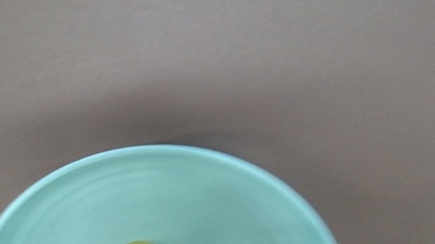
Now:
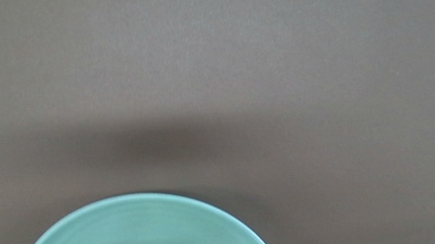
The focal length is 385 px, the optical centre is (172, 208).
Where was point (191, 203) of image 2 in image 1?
[186, 154]
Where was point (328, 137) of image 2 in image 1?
[369, 39]
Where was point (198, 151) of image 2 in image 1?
[189, 85]
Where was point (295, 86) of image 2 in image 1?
out of view
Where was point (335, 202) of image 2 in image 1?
[386, 131]
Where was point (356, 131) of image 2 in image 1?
[408, 25]
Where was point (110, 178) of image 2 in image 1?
[77, 138]
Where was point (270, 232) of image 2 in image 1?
[300, 184]
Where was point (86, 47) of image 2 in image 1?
out of view
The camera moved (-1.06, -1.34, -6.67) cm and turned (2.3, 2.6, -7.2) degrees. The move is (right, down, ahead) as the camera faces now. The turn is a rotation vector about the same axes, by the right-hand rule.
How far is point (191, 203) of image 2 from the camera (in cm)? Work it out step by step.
Same point in image 1: (186, 154)
Lens distortion: small
Corrected for the turn = (186, 154) rotated by (-2.3, -2.6, 7.2) degrees = (174, 171)
Shift in y = 171 - 203 = -32 px
Pixels from centre = 171 - 208 = -37 px
Depth = (focal length * move down - pixels from centre * move ahead) / shift = (385 * (-1.34) - (-37) * (-6.67)) / (-32) = (-515.9 - 246.79) / (-32) = -762.69 / (-32) = 23.8 cm
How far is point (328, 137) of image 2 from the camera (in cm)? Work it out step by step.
Same point in image 1: (369, 39)
Lens distortion: small
Corrected for the turn = (369, 39) rotated by (-2.3, -2.6, 7.2) degrees = (362, 84)
Shift in y = 84 - 137 = -53 px
Pixels from centre = 84 - 208 = -124 px
Depth = (focal length * move down - pixels from centre * move ahead) / shift = (385 * (-1.34) - (-124) * (-6.67)) / (-53) = (-515.9 - 827.08) / (-53) = -1342.98 / (-53) = 25.3 cm
